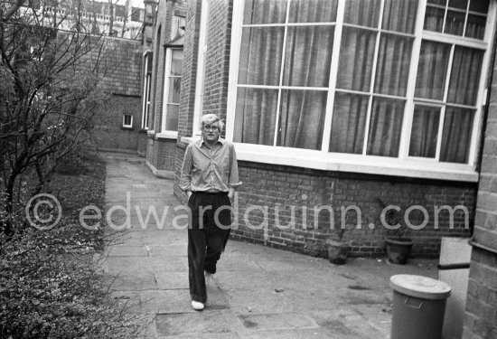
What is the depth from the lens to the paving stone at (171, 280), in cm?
532.8
